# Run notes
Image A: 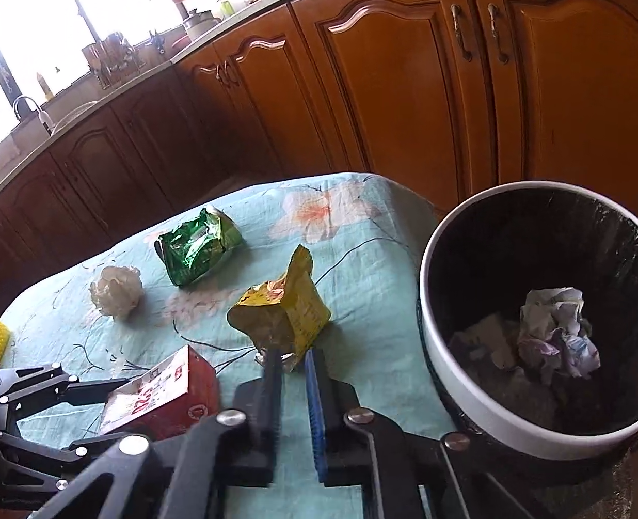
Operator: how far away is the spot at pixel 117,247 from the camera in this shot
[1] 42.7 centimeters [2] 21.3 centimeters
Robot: 1
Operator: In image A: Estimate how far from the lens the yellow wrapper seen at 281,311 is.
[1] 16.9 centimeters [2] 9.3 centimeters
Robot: 1
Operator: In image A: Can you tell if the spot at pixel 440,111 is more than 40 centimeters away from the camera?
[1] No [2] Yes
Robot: 2
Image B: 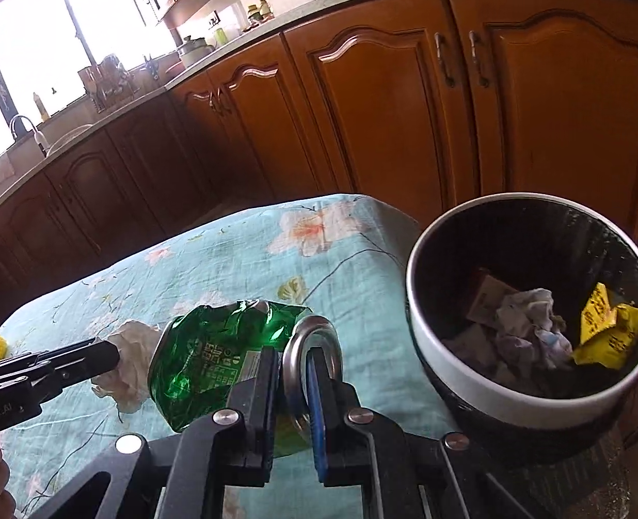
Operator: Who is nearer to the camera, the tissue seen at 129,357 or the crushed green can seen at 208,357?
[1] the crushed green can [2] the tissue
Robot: 1
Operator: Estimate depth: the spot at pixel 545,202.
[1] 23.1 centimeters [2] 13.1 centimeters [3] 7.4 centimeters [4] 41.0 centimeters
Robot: 1
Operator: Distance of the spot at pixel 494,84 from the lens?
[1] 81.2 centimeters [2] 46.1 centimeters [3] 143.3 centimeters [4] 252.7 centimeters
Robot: 2
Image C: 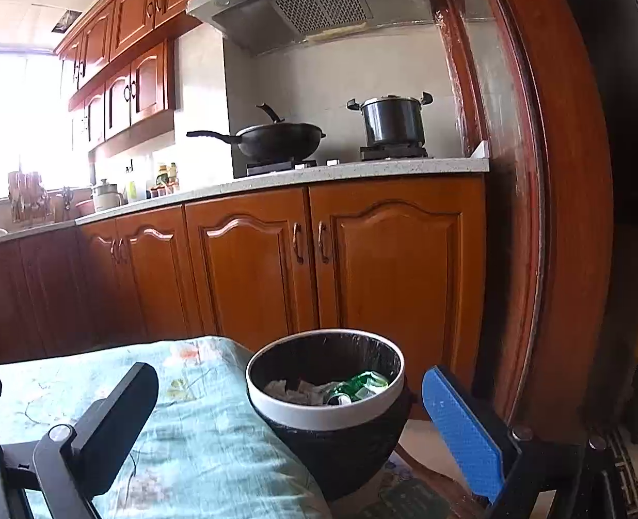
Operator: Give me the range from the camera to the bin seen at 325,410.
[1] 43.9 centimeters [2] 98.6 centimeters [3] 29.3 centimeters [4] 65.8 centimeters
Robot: 3
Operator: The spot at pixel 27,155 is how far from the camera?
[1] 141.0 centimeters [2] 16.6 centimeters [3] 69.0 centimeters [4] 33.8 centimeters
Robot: 1
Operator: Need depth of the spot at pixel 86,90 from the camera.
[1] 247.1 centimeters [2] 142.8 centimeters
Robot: 2
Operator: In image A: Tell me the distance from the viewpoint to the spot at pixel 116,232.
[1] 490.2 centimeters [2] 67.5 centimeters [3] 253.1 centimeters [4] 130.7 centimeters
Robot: 4
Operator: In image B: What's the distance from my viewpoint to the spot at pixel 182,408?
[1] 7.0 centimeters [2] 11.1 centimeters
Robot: 2
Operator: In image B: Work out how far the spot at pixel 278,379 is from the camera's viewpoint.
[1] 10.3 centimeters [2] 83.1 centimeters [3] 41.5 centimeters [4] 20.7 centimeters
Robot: 1
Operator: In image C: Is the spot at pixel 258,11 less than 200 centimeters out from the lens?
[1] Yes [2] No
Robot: 1
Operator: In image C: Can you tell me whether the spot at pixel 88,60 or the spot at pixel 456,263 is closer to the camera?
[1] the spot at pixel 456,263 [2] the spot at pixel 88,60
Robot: 1
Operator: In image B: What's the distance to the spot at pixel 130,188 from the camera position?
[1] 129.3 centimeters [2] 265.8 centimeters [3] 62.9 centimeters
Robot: 1
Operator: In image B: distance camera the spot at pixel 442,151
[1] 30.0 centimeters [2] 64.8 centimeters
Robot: 2
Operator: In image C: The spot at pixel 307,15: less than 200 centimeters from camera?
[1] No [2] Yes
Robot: 2
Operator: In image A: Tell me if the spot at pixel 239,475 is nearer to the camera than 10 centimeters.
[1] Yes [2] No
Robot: 1
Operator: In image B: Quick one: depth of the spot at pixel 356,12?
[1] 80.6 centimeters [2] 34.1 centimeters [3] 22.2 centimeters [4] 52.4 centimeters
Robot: 4
